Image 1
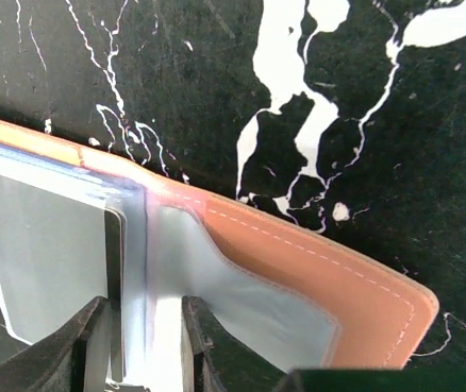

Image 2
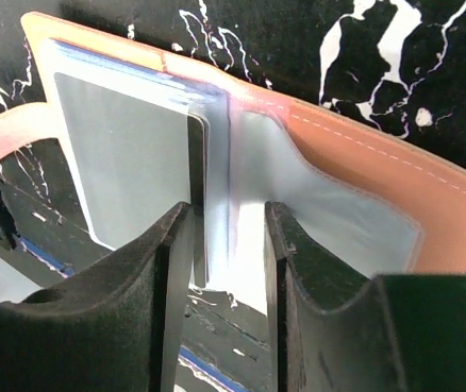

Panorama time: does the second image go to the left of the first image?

yes

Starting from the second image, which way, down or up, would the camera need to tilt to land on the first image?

up

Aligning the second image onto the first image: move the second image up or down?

down

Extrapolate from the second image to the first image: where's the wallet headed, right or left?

left

